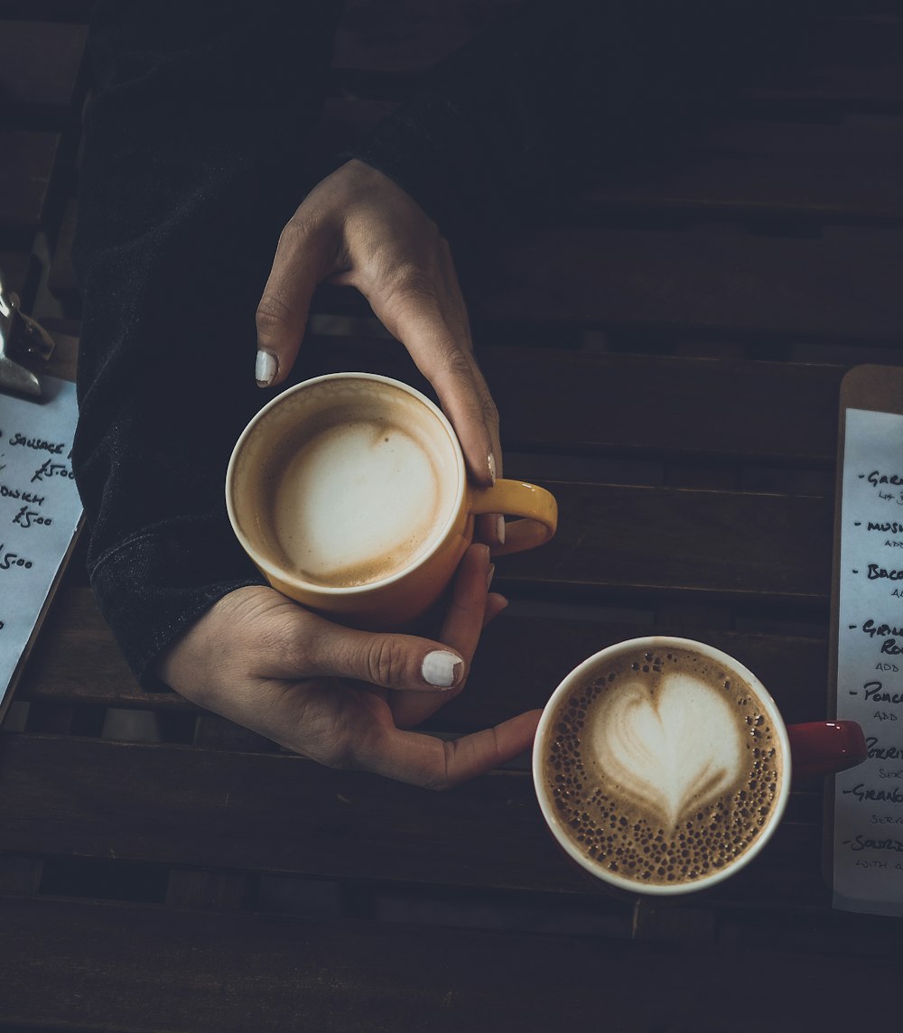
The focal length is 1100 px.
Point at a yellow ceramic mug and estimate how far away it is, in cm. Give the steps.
Pixel: (366, 500)
Edge pixels: (229, 466), (545, 540)
Span in pixels = √((545 − 229)² + (540 − 466)²) = 325 px
Real span ≈ 12.3 cm
Depth = focal length × real span / span in pixels = 1100 × 12.3 / 325 = 41.6 cm
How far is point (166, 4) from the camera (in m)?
0.520
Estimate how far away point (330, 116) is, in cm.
54.9
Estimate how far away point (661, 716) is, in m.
0.421
